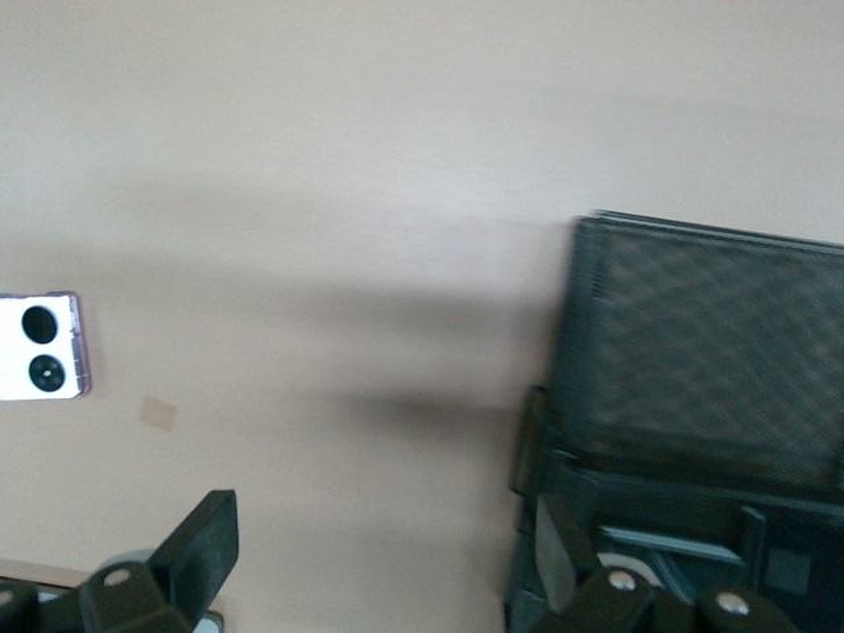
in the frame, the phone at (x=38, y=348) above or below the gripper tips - above
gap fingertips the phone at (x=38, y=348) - 40 centimetres
